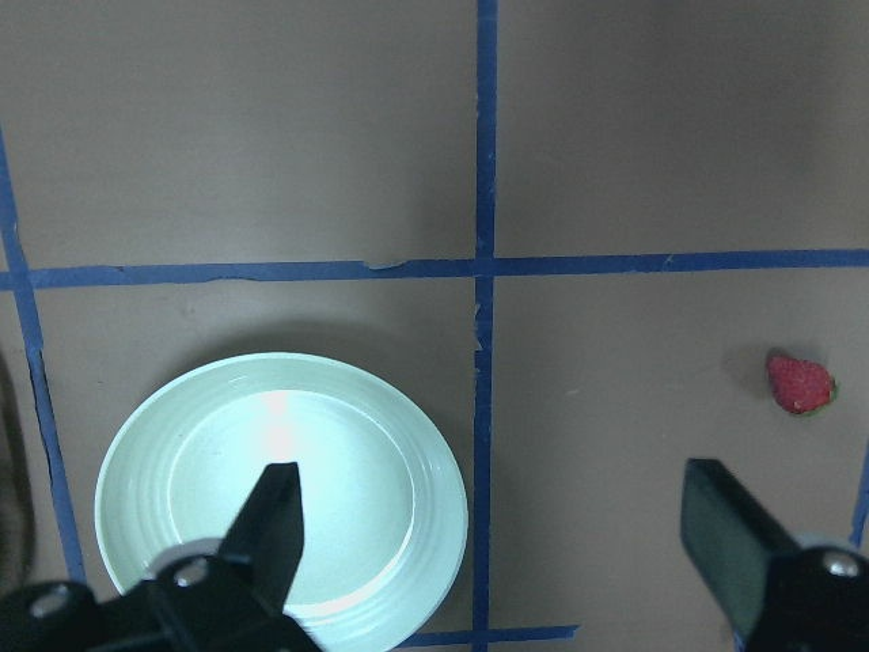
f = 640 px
hey, is the gripper to the right of the strawberry at pixel (x=804, y=386) right now? (yes/no)

no

How far should the plate at pixel (x=384, y=501) move left/right, up/down and forward/back, in the camera's frame, to reach where the strawberry at pixel (x=804, y=386) is?

right: 22.8 centimetres / up: 6.8 centimetres / back: 2.1 centimetres

